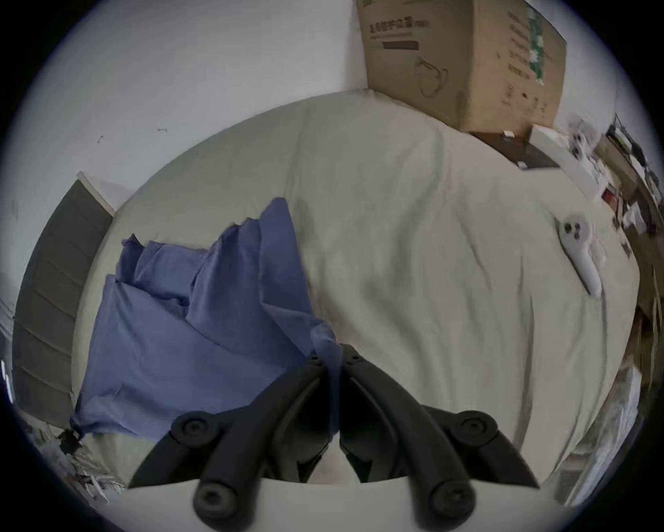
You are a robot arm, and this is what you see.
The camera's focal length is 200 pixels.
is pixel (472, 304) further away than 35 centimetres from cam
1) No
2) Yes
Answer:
1
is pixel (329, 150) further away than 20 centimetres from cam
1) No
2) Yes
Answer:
2
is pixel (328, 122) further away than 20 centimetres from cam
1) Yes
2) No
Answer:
1
